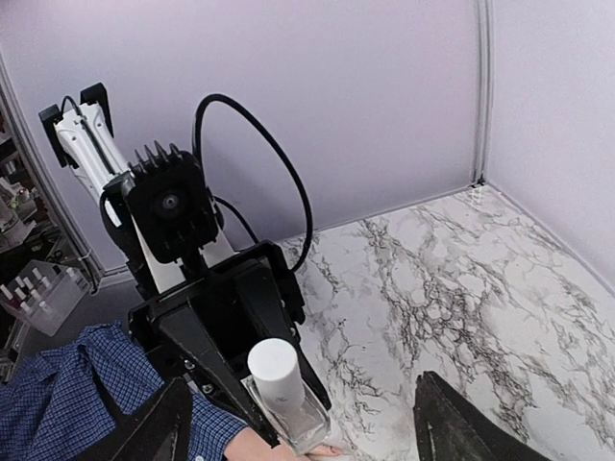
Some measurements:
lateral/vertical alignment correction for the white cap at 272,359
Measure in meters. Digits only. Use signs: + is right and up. -0.009, 0.008
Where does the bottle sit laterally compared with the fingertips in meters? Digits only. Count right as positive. -0.004
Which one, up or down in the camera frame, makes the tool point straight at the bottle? down
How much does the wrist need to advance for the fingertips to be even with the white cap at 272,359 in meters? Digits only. 0.008
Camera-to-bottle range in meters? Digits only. 0.103
